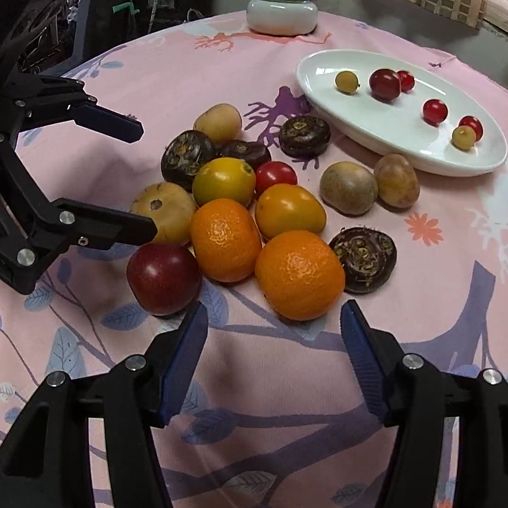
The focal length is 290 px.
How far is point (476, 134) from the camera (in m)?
0.245
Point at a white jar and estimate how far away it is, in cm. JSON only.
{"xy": [287, 13], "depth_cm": 40.0}
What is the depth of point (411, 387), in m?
0.067
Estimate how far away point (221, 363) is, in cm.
13.8
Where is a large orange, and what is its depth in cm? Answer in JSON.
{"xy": [300, 275], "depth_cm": 12.9}
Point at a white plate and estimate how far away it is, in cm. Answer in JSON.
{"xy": [393, 126], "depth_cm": 26.6}
